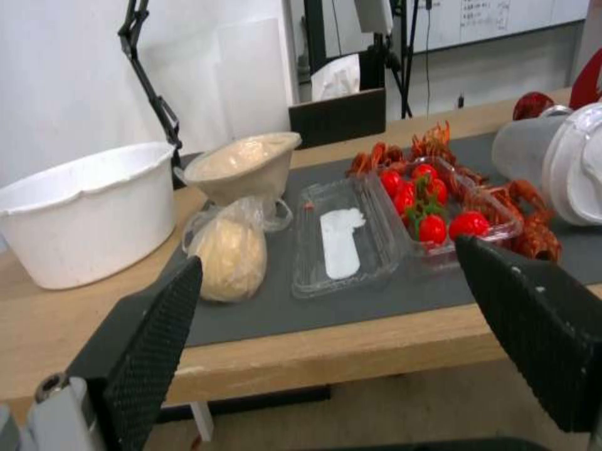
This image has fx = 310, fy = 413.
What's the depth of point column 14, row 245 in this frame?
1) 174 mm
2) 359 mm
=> 2
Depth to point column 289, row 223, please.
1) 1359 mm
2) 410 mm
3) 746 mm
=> 2
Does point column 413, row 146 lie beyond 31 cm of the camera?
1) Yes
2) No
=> 1
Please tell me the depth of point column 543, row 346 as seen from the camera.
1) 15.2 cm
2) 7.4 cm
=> 2
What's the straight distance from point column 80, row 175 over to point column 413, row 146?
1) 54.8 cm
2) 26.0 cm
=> 1
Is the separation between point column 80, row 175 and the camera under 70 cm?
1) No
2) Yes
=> 2
